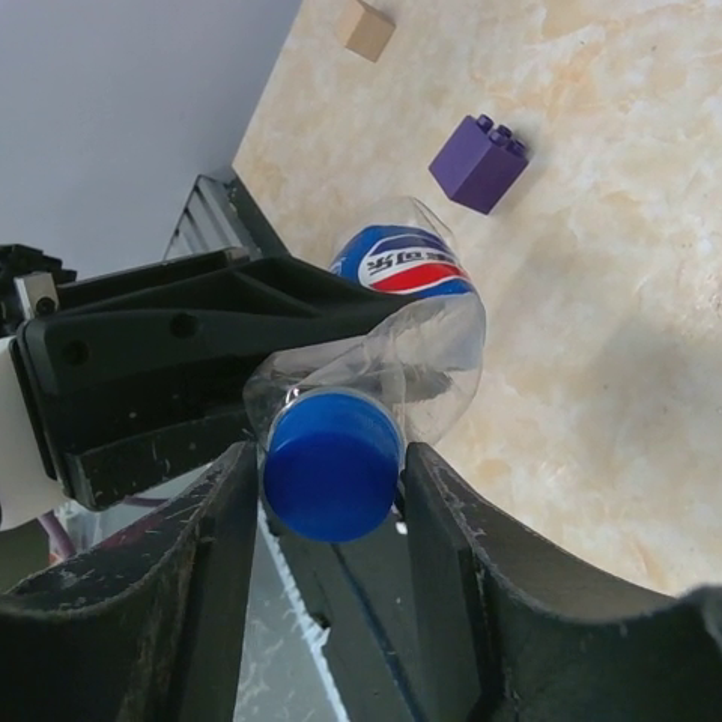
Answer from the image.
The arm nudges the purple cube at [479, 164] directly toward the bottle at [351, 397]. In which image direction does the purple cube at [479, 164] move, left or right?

Left.

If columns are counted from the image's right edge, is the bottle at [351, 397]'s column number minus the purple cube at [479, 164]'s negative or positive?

Positive.

